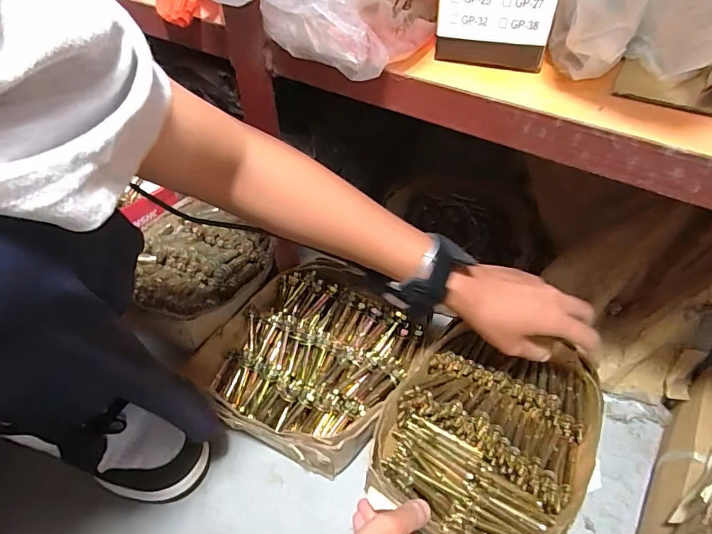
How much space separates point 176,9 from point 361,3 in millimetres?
167

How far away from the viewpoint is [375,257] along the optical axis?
35.5cm

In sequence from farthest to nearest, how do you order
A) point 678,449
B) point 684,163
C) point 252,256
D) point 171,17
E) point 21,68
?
point 252,256 → point 678,449 → point 171,17 → point 684,163 → point 21,68

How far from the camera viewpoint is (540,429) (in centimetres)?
43.6

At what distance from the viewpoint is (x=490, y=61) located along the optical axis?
0.33 metres

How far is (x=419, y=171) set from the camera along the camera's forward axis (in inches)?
26.05

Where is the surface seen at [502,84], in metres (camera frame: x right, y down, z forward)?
(0.109, -0.136, 0.337)

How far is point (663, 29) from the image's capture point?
0.25m

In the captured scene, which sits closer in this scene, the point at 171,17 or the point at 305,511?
the point at 171,17

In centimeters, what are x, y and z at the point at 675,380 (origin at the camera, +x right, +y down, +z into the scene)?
(32.6, 11.6, 46.0)

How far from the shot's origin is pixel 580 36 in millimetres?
274

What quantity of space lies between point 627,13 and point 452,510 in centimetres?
37.9

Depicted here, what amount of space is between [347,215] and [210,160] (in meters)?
0.10

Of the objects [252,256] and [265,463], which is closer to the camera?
[265,463]

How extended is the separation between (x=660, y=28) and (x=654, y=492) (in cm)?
36.9

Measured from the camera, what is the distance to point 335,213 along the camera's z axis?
1.105 ft

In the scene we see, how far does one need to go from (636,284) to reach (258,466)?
1.427 feet

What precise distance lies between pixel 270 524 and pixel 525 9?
466 millimetres

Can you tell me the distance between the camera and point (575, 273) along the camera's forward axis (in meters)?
0.52

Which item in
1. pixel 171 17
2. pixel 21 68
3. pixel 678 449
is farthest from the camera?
pixel 678 449

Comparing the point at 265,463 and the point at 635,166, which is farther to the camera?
the point at 265,463

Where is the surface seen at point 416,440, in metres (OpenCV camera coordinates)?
(0.055, 0.157, 0.410)

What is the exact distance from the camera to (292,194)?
325mm
